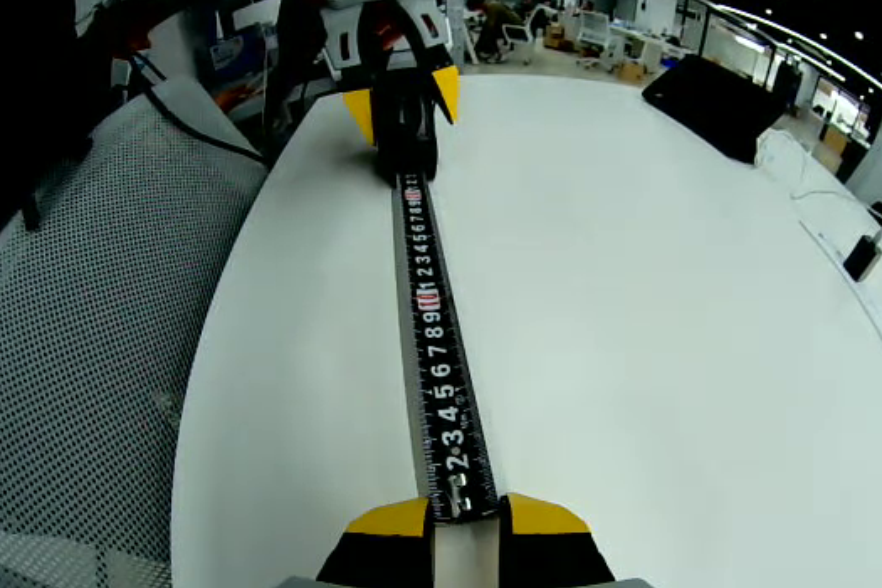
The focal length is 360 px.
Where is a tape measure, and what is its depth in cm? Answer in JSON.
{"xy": [461, 491], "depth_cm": 11.9}
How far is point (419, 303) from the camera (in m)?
0.18
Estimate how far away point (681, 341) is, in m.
0.17
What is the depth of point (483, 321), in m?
0.18
